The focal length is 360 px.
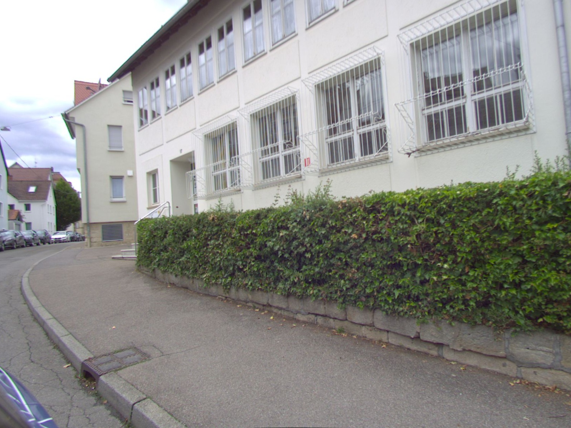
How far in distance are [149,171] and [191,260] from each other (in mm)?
9445

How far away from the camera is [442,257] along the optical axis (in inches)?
126

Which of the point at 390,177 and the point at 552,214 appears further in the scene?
the point at 390,177

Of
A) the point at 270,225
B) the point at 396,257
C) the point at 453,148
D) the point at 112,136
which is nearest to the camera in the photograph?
the point at 396,257

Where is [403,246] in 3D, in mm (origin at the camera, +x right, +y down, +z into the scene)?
(1144, 308, 3417)

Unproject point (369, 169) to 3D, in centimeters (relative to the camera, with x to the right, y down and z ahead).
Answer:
(170, -87, 712)

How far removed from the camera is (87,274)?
350 inches

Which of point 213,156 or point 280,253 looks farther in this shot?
point 213,156

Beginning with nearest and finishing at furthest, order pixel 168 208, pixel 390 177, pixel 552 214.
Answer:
pixel 552 214
pixel 390 177
pixel 168 208

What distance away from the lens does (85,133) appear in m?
20.4

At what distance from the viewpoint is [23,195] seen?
50.4 m

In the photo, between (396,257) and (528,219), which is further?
(396,257)

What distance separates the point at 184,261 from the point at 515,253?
17.1ft

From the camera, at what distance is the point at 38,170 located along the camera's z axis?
59393mm

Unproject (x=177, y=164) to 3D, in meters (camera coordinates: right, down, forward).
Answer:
(-4.07, -1.80, 13.58)

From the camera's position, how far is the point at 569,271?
8.37ft

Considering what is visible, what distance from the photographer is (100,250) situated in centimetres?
1866

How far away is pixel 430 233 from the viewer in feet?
10.4

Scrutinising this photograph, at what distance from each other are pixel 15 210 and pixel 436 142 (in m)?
57.9

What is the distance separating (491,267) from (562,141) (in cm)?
332

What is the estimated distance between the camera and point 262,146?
10128mm

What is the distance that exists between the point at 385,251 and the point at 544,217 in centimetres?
138

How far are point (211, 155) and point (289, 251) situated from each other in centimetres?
798
